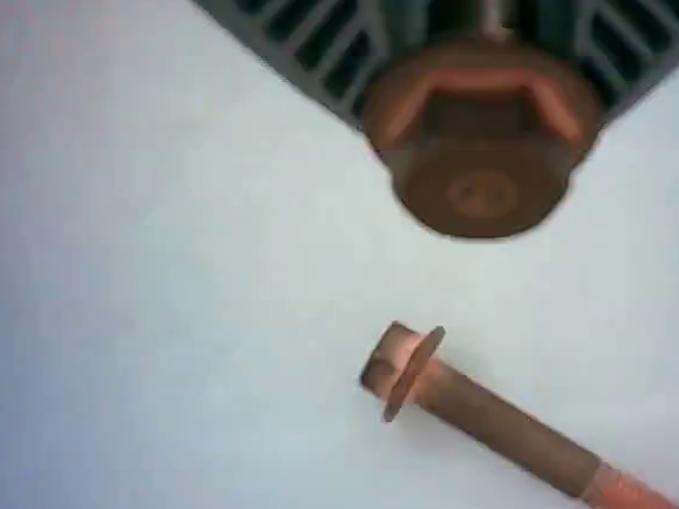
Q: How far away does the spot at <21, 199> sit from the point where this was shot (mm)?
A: ~225 millimeters
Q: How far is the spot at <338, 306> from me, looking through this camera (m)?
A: ~0.240 meters
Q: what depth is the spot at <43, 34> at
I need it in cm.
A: ~20.5 centimeters
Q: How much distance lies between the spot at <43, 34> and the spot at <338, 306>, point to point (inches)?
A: ~6.3 inches
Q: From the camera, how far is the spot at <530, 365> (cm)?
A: ~24.8 centimeters
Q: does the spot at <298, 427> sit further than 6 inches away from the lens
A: yes
